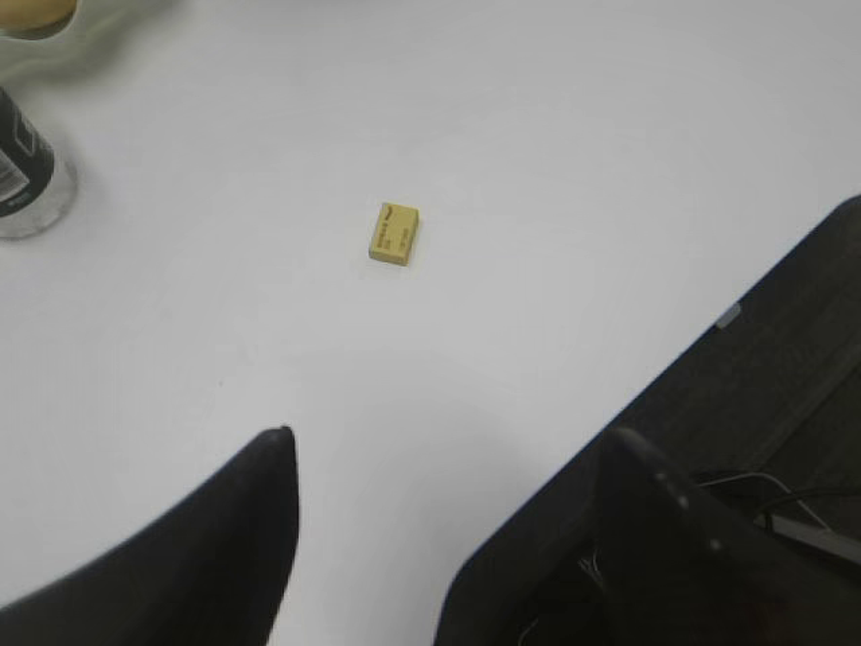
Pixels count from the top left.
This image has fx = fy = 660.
how far is the small yellow rectangular eraser in front of gripper along the direction its pointing
Reply in plain English. -> 252 millimetres along the approach axis.
how far is the bottle near (36, 181) in front of gripper along the direction its pointing
Reply in plain English. -> 231 millimetres along the approach axis.
Horizontal and vertical move so the jaws point at the bottle near (36, 181)? Reply in plain English. -> It needs 201 millimetres left and 9 millimetres up.
Before grasping the small yellow rectangular eraser, should you move the gripper right? -> nope
